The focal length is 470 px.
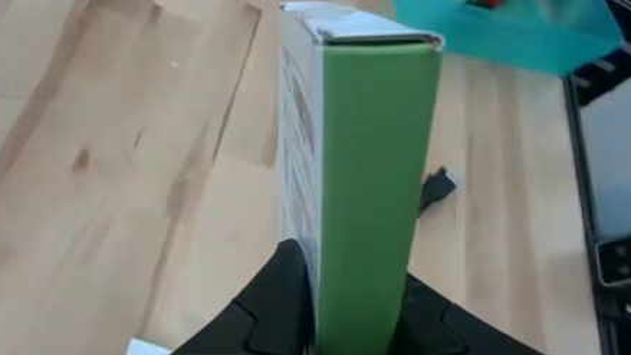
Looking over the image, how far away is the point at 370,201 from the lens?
6.3 cm

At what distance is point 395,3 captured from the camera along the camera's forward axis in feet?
1.652

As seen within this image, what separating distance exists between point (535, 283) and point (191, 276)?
0.993 ft

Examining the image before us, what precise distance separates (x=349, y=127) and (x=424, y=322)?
3.2 cm

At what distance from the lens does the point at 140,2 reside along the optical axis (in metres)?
0.374

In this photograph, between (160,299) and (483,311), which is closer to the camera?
(160,299)

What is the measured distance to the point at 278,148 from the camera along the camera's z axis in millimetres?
368

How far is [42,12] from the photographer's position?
33.4 cm

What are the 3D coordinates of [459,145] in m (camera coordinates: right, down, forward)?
(0.137, -0.030, 0.457)

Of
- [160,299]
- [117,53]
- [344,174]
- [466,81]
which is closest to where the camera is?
[344,174]

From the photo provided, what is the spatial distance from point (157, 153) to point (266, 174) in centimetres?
8.2

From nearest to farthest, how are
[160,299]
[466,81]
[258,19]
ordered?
[160,299] < [258,19] < [466,81]

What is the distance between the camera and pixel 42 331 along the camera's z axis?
25.2 centimetres

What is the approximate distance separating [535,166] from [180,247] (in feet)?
1.217

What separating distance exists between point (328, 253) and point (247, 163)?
0.292 m

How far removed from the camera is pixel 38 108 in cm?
30.2

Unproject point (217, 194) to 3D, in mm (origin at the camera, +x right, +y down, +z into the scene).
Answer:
(-71, 12, 331)

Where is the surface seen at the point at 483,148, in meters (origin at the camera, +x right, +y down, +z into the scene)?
(0.164, -0.028, 0.469)

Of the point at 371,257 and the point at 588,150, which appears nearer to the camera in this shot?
the point at 371,257

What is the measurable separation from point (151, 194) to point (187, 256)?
0.049 meters

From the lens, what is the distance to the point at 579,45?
1.708 feet

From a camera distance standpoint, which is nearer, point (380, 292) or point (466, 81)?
point (380, 292)

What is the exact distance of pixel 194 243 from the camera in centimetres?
30.9
